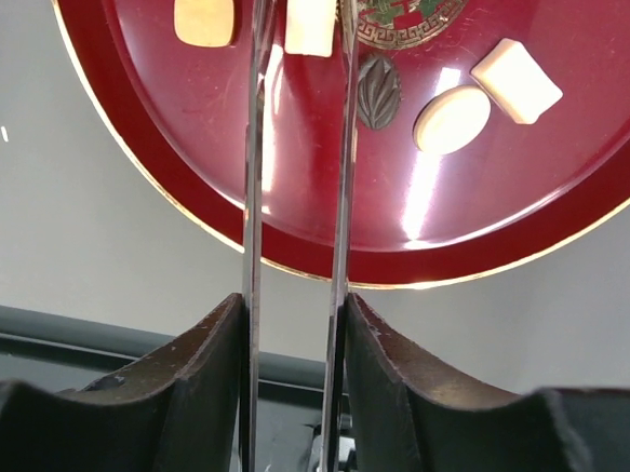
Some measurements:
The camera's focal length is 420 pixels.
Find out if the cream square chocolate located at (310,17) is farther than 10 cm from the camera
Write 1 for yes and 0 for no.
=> 1
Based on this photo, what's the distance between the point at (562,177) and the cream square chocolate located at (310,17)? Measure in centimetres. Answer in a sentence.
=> A straight line from the point at (562,177) to the cream square chocolate located at (310,17) would be 15.0 cm long.
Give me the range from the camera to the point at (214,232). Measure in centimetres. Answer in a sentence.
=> The distance from the camera to the point at (214,232) is 21.9 cm.
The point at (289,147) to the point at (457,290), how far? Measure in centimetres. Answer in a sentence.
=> The real-world distance between the point at (289,147) and the point at (457,290) is approximately 13.0 cm.
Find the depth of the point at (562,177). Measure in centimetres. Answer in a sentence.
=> The photo places the point at (562,177) at a depth of 22.2 cm.
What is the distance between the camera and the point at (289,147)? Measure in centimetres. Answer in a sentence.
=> In this image, the depth of the point at (289,147) is roughly 22.4 cm.
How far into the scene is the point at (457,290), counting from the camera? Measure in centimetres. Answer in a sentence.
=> Measured from the camera, the point at (457,290) is 25.5 cm away.
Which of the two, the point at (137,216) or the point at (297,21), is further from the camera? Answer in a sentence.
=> Given the point at (137,216) and the point at (297,21), the farther one from the lens is the point at (137,216).
